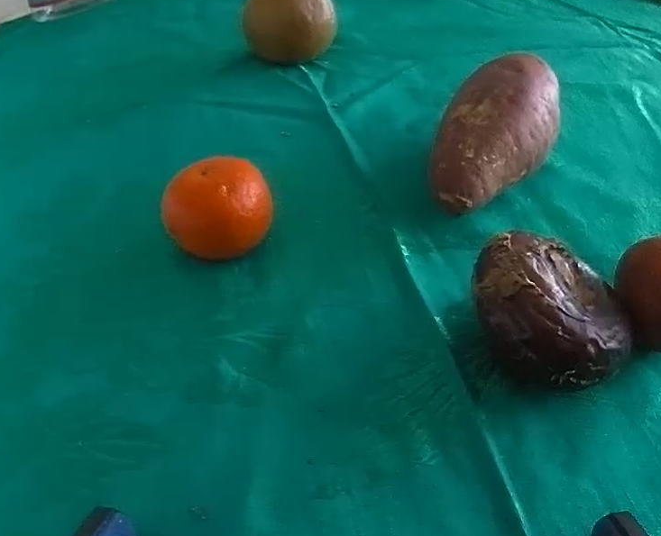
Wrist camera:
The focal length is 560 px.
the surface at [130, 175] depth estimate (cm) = 21
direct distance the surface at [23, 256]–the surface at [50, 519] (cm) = 10
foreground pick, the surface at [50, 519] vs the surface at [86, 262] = surface at [50, 519]
